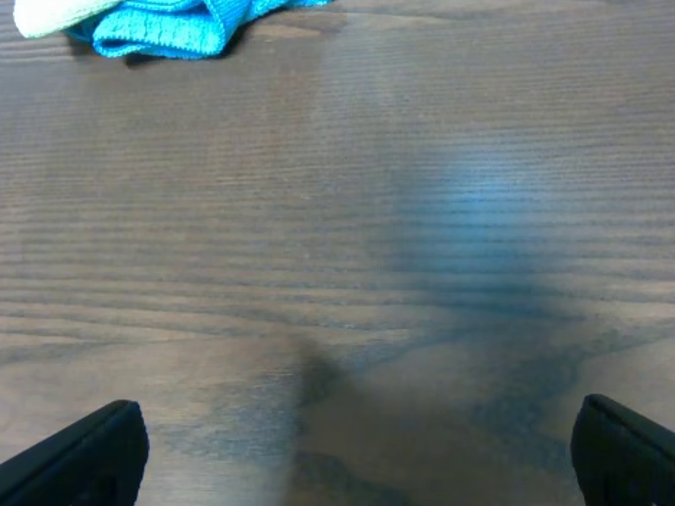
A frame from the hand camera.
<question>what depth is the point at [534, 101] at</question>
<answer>22.5 cm</answer>
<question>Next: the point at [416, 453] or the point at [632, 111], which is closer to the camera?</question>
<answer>the point at [416, 453]</answer>
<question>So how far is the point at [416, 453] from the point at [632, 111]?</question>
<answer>18.4 cm</answer>
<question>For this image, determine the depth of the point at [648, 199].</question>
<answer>19.3 cm</answer>
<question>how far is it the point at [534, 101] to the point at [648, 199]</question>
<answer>7.0 cm</answer>
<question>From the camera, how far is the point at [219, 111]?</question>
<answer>25.2 cm</answer>
